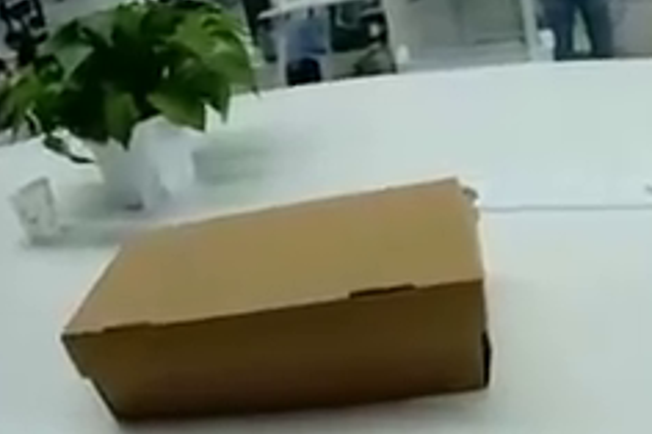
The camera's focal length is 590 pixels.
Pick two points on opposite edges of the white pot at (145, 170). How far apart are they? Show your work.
True span ~ 14.3 cm
Edge pixels: (107, 185), (193, 146)
Span in the image = sqrt((193 - 107)**2 + (185 - 146)**2) = 94 px
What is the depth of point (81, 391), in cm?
48.0
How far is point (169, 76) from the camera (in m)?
0.759
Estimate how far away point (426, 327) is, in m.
0.357
